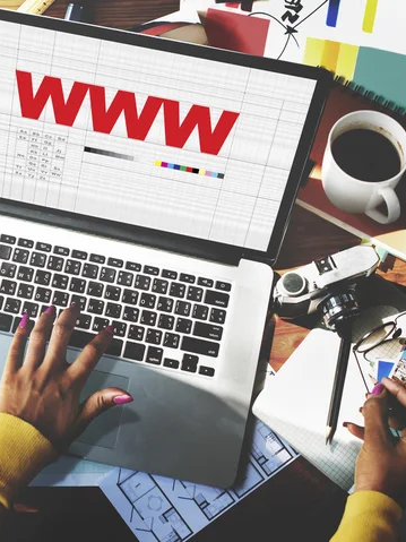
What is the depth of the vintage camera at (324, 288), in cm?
85.4
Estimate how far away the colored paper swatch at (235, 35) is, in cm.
96.1
